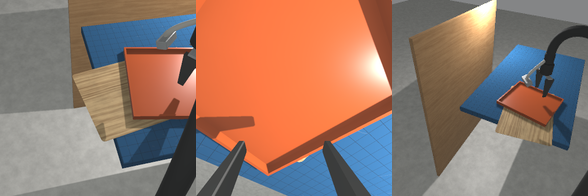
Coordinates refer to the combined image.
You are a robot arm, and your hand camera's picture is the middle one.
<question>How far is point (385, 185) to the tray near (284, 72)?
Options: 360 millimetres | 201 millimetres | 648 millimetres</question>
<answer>360 millimetres</answer>
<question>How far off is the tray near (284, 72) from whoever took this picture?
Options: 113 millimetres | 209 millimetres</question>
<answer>113 millimetres</answer>
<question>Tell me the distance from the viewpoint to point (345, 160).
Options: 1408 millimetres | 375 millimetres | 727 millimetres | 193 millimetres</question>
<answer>193 millimetres</answer>
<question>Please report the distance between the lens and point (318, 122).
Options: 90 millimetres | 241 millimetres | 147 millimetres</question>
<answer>147 millimetres</answer>
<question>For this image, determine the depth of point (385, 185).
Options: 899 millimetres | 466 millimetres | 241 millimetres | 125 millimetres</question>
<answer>241 millimetres</answer>
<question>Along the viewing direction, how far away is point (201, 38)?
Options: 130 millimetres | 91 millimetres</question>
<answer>91 millimetres</answer>
